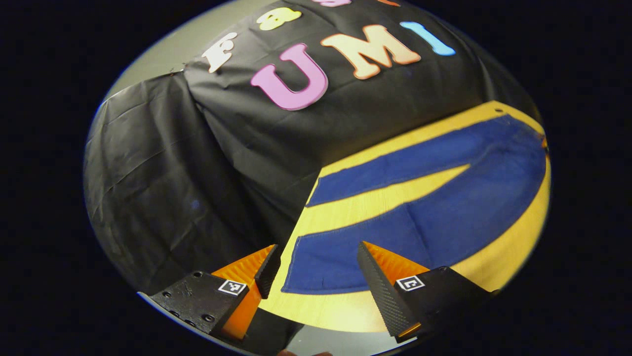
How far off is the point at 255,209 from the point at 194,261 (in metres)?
0.514

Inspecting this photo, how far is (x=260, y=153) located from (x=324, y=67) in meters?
0.575

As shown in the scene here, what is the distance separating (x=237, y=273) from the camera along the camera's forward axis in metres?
0.080

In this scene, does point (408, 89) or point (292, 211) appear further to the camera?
point (292, 211)

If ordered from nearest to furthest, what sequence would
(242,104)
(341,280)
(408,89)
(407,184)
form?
(341,280) < (407,184) < (408,89) < (242,104)

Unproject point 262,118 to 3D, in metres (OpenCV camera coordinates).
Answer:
(-0.254, -0.338, 0.675)

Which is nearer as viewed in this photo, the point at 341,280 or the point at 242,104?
the point at 341,280

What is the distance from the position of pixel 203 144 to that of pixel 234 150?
19.1cm

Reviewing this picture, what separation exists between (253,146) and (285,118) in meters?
0.248

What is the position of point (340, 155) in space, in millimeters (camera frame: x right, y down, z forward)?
(122, -138, 751)

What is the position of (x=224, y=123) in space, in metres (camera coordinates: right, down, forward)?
(-0.494, -0.356, 0.704)

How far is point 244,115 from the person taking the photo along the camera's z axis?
674mm

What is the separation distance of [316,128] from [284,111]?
17.1 centimetres

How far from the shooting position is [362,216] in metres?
0.370

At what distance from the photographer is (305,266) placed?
0.316m

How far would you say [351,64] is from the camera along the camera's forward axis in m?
0.464

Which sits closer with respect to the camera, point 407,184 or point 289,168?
point 407,184

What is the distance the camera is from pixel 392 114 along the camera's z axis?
0.579 metres

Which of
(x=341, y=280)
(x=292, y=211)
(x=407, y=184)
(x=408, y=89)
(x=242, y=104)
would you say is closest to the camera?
(x=341, y=280)

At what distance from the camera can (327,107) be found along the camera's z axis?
604 mm

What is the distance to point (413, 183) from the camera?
0.350m

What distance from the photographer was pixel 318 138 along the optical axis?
2.315 ft

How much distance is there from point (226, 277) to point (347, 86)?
711mm
